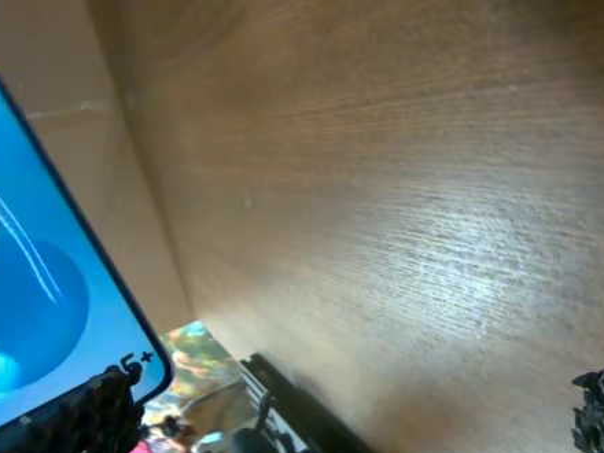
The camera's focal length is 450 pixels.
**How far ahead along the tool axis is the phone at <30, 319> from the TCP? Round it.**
0.07 meters.

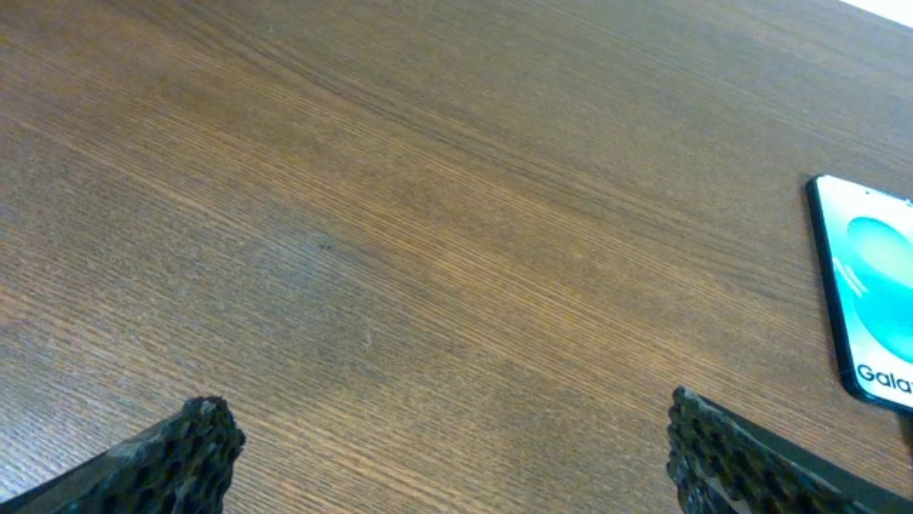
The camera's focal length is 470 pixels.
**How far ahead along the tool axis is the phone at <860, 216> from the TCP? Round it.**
0.21 meters.

